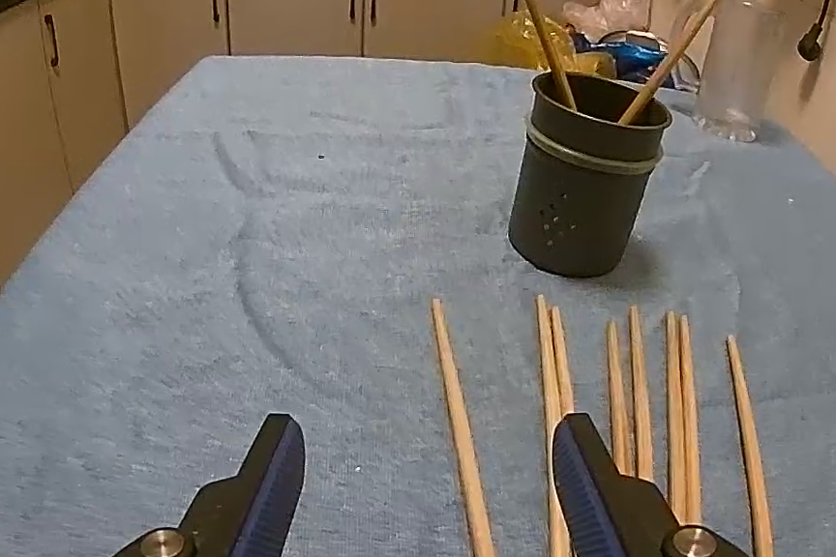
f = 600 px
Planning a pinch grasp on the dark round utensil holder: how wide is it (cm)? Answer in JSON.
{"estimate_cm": 7.1}
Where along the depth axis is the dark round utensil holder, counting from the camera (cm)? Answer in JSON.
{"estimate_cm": 30.0}
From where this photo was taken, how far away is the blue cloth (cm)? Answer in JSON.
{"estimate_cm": 33.6}
